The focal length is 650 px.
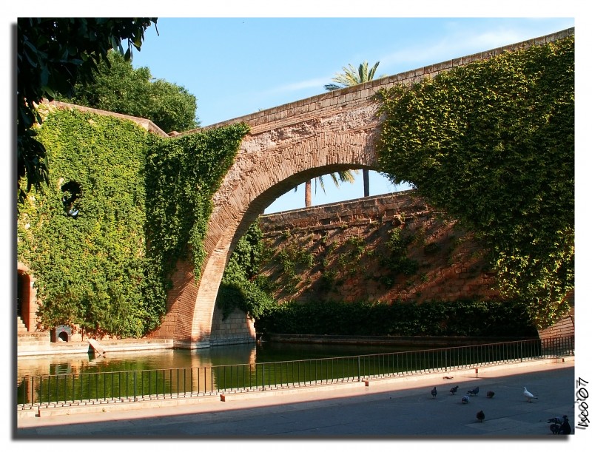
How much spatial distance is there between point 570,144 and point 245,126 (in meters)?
7.35

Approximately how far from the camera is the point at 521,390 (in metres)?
7.97

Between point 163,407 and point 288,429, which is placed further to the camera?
point 163,407

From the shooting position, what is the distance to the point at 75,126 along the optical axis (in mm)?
16812

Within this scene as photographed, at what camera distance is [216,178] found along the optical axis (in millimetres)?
15883

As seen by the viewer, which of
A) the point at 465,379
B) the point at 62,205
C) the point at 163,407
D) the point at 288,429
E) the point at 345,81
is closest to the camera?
the point at 288,429

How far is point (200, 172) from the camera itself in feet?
53.6

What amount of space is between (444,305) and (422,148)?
17.6 feet

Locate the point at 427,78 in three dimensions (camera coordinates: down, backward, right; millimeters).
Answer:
(-2862, -12516, 2540)

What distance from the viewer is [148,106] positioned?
87.3 ft

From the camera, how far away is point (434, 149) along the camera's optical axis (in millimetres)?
12148

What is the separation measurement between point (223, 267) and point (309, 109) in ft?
15.9

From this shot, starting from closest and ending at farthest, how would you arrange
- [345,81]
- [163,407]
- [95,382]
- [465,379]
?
[163,407] < [465,379] < [95,382] < [345,81]

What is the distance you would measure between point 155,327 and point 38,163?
11.8 m

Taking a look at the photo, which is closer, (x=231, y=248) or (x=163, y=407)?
(x=163, y=407)

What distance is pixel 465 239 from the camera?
16625 millimetres

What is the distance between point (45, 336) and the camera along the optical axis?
15.4 metres

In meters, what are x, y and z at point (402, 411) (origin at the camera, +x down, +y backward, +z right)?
(1.95, -6.78, 1.11)

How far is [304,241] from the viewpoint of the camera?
20.2 metres

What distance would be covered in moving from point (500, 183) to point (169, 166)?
29.8 ft

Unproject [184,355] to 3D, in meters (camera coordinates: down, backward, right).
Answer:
(3.06, -15.30, -2.63)

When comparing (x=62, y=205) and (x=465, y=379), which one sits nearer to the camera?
(x=465, y=379)

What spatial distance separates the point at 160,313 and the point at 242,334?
9.18 feet
